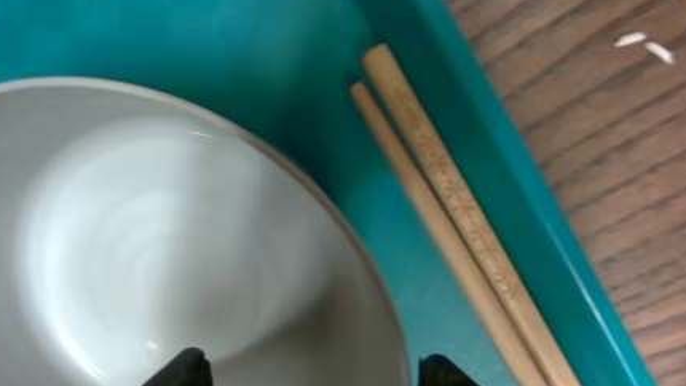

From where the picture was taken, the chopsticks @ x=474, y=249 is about 0.132 metres away.
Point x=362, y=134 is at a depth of 0.130 metres.
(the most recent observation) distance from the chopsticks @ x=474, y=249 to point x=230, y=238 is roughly 0.063 metres
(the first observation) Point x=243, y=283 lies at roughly 0.139 metres from the camera.
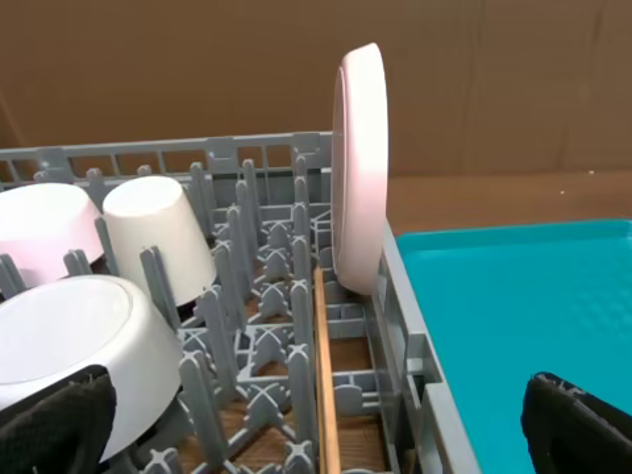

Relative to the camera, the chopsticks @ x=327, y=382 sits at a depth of 0.254 metres.
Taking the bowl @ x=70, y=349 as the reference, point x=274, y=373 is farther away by 0.093 metres.
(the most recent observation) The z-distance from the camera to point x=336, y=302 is 0.353 metres.
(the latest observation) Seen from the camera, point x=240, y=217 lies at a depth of 0.338 metres.
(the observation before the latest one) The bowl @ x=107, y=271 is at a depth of 0.138 metres.
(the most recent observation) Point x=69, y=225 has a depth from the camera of 0.345 metres.
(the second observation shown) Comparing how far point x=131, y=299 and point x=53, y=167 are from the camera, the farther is point x=53, y=167.
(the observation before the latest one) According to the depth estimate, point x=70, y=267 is 0.136 metres from the camera.
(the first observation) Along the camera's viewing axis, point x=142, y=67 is 0.130 metres out.
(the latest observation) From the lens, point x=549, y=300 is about 0.362 metres away.
